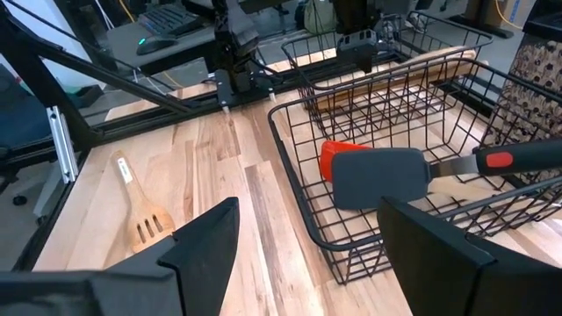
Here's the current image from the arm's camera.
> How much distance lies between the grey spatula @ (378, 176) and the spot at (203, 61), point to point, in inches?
33 inches.
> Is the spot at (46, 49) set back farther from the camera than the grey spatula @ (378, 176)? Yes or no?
Yes.
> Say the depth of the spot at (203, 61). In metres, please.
0.99 metres.
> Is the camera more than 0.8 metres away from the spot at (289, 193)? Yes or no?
No.
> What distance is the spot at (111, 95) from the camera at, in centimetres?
309 centimetres.
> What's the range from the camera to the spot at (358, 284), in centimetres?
30 centimetres.
